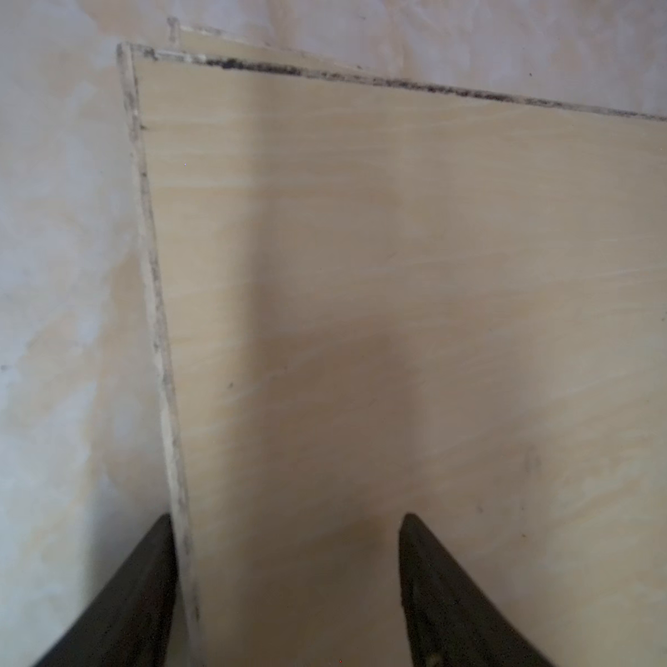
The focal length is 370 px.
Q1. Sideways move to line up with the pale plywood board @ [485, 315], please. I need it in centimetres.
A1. 7.1 centimetres to the right or so.

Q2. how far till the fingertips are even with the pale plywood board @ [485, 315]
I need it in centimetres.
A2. 5.8 centimetres along the approach axis.

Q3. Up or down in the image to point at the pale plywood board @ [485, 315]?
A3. Looks like up.

